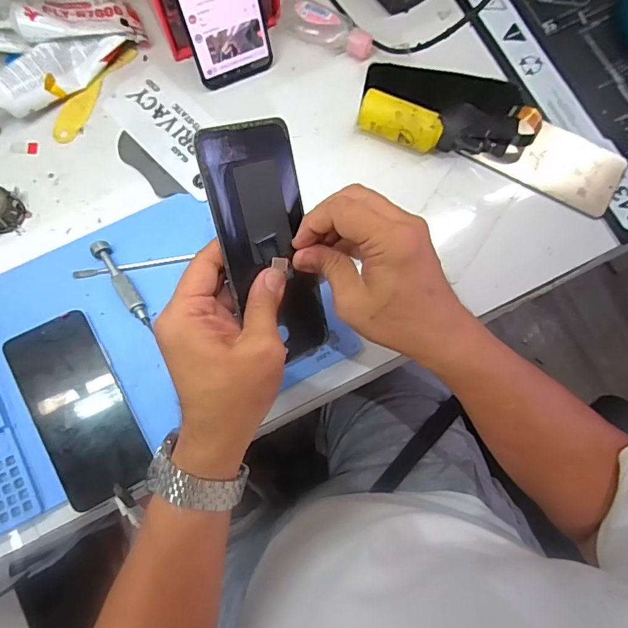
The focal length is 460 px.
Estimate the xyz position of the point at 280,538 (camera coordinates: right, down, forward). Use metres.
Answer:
(-0.035, 0.233, 0.449)

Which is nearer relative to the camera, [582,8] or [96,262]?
[96,262]

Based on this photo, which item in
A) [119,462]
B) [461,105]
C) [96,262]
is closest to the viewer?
[119,462]

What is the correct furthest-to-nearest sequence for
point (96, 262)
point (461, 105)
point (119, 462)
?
point (461, 105)
point (96, 262)
point (119, 462)

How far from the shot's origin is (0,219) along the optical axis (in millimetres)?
438

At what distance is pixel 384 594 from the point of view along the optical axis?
270 mm

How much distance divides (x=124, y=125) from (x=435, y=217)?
0.33 metres

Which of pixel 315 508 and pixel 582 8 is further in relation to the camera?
pixel 582 8

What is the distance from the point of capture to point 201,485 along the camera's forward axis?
0.28 meters

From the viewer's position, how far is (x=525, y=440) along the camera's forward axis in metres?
0.33

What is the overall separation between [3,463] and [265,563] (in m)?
0.25

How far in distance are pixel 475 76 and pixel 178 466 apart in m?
0.49

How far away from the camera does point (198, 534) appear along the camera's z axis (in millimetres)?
284

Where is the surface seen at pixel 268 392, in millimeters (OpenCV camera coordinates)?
(-29, 52, 286)

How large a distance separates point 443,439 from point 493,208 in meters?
0.28

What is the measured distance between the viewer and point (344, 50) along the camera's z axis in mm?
506

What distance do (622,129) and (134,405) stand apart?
1.809 feet

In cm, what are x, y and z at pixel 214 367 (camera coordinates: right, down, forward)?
(-5.9, 3.3, 27.0)

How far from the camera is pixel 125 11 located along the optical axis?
19.82 inches

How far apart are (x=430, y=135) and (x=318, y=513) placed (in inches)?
15.11

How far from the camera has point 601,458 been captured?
33.2 cm

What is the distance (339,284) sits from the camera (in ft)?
1.05

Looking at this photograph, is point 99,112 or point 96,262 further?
point 99,112
